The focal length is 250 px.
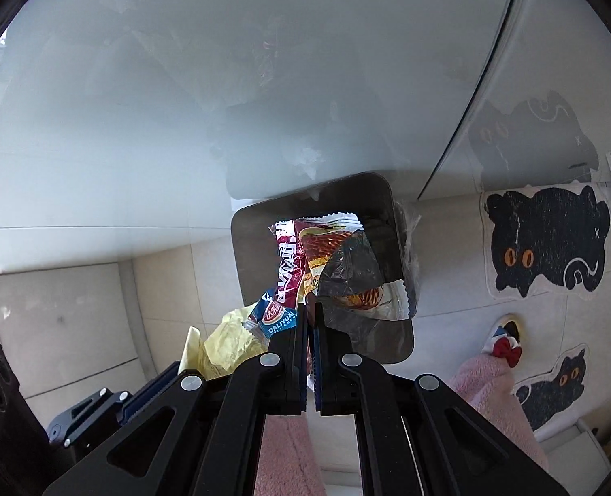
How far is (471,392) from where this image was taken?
36.5 centimetres

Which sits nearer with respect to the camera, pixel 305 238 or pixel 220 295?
pixel 305 238

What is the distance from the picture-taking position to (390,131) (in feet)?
0.47

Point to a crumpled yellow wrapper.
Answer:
[226,341]

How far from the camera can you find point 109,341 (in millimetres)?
745

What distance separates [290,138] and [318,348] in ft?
0.39

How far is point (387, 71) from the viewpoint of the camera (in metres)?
0.08

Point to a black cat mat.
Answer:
(550,244)

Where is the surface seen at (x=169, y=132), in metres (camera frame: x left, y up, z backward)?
(0.068, 0.058, -0.102)

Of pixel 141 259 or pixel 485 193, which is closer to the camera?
pixel 485 193

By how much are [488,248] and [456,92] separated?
54.9 cm

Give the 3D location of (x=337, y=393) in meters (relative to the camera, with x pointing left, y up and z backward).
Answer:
(-0.010, -0.043, -0.065)

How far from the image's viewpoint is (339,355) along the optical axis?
0.08 metres

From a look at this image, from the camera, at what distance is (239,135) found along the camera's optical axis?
0.12 meters

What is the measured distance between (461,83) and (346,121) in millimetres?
69

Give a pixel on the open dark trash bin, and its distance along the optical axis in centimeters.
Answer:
[400, 341], 22.5 centimeters

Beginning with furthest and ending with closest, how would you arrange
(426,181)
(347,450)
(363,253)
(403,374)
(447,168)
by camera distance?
(347,450) > (403,374) > (426,181) > (447,168) > (363,253)

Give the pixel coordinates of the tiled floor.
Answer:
(84,308)

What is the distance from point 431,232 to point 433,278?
111 mm

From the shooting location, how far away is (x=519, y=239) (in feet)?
1.49

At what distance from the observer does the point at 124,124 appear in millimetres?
80
